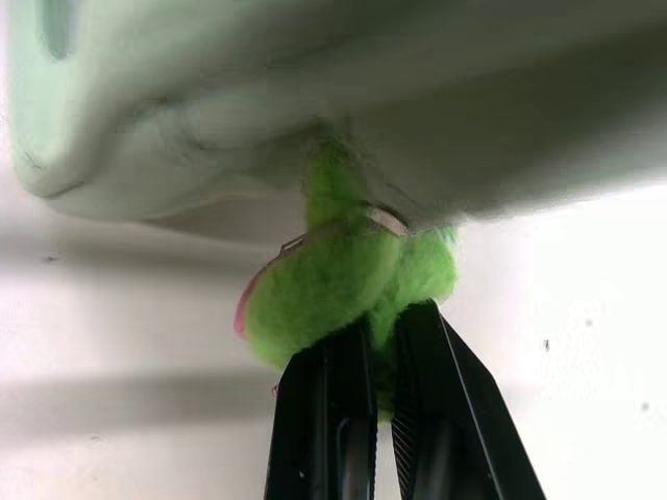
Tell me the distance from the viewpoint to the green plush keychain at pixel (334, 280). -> 0.068 metres
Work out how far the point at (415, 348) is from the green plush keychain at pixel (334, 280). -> 0.017 metres
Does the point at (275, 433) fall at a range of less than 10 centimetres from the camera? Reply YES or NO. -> YES
